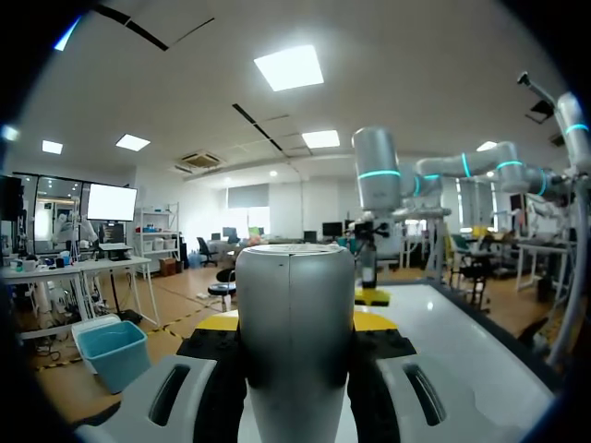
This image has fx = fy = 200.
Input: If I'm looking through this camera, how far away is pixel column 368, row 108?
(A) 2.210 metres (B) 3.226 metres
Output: (A) 2.210 metres
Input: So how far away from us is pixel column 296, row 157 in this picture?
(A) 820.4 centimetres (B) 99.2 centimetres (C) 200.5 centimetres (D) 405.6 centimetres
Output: (D) 405.6 centimetres
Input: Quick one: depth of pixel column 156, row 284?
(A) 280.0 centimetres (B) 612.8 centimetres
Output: (A) 280.0 centimetres
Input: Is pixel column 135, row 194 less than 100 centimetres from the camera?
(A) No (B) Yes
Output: (A) No
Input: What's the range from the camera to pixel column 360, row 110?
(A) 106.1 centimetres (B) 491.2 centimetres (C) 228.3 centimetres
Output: (C) 228.3 centimetres
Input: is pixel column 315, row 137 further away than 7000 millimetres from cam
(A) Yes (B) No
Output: (B) No
